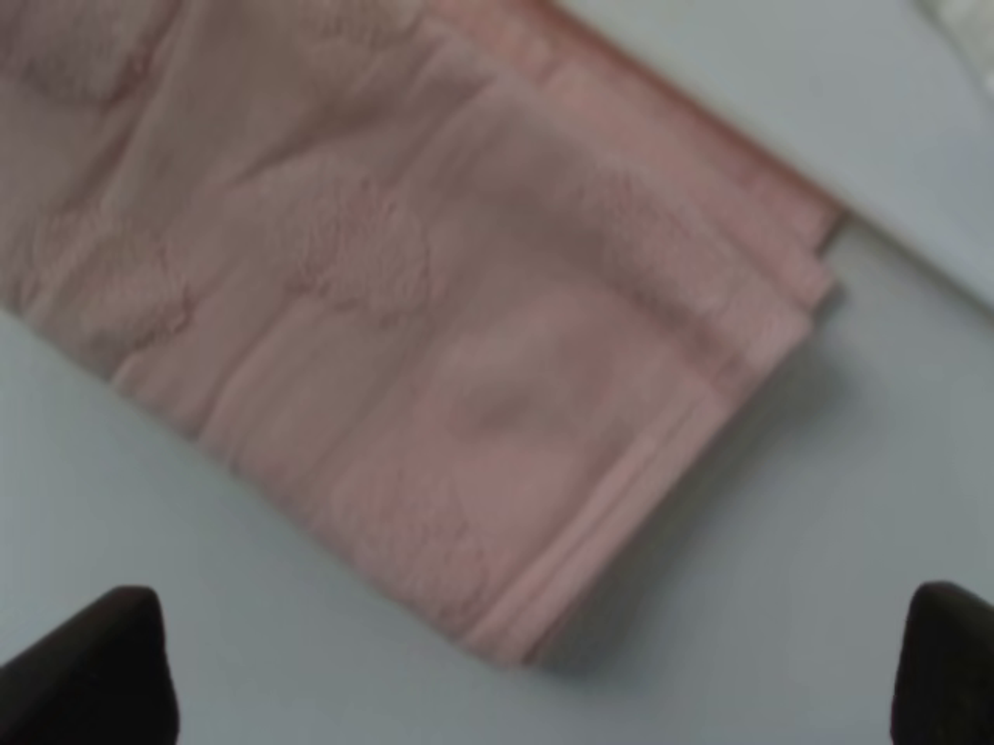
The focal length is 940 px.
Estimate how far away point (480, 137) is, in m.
0.19
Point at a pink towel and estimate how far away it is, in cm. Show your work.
Pixel: (370, 255)
Endpoints: (197, 441), (503, 36)
Apparent size = sqrt((503 - 197)**2 + (441 - 36)**2) = 508 px
True size ~ 11.0 cm
Distance from the camera = focal length * true size / apparent size = 940 * 11.0 / 508 = 20.4 cm
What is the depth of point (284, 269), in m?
0.20
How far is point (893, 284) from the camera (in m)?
0.21
